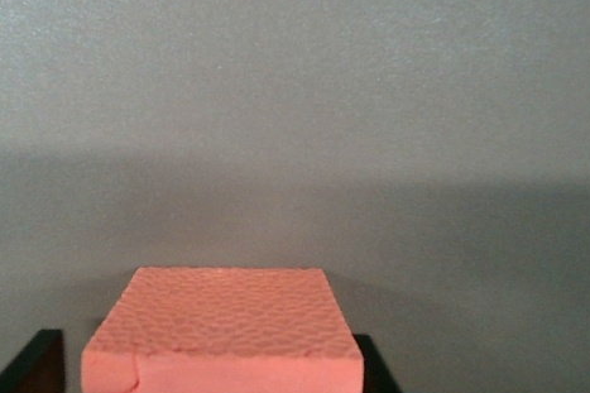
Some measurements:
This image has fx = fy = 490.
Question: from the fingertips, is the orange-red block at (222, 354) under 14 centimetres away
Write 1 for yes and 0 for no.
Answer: 1

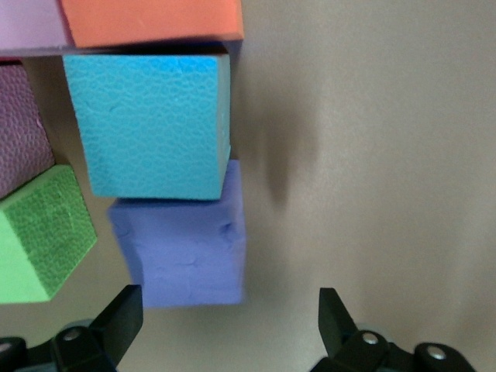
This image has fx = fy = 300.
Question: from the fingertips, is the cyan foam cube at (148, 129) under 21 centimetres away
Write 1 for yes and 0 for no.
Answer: 1

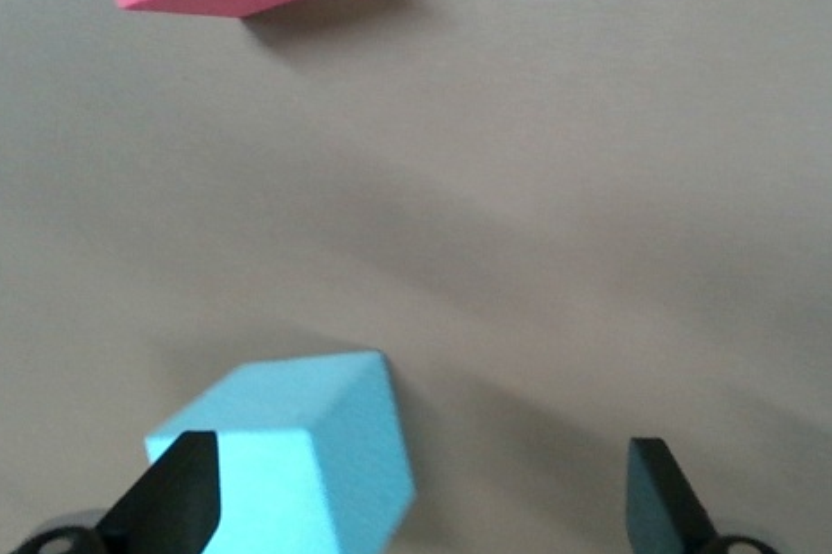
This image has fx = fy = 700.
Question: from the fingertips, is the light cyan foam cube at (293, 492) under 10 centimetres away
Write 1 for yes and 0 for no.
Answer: 1

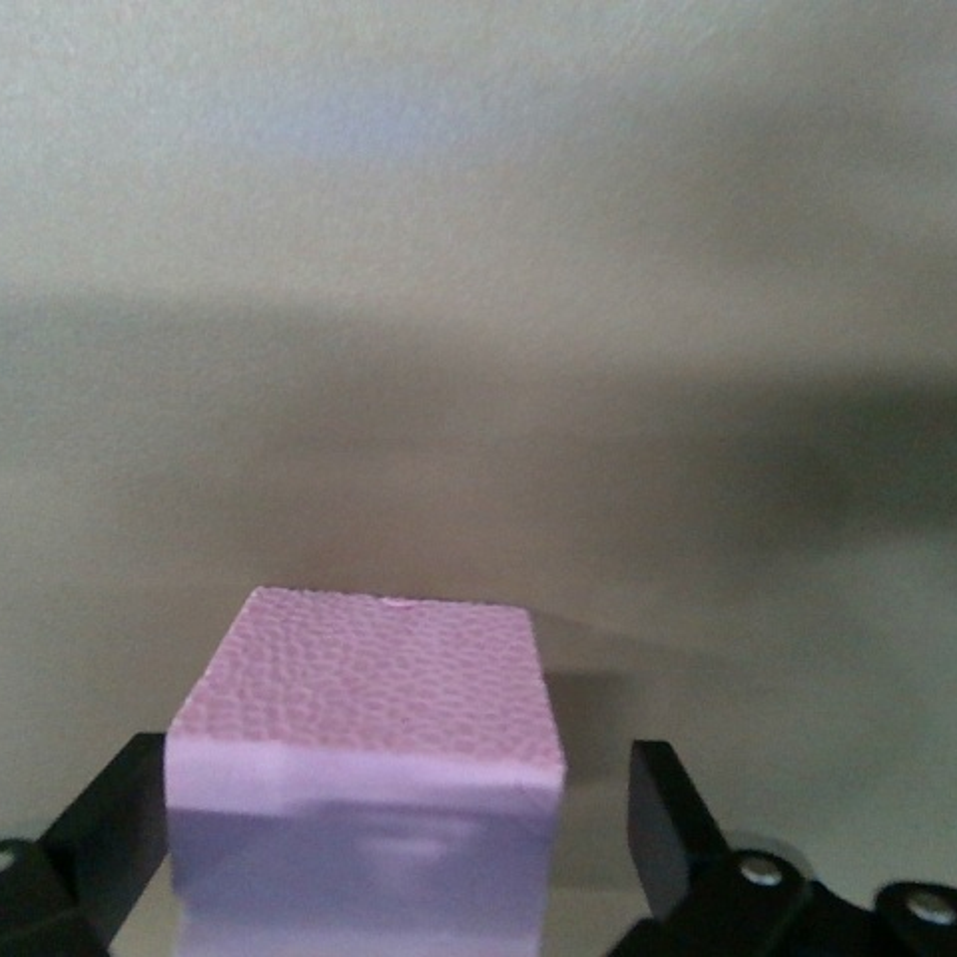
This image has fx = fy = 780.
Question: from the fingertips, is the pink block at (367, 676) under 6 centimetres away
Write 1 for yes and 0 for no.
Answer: 1

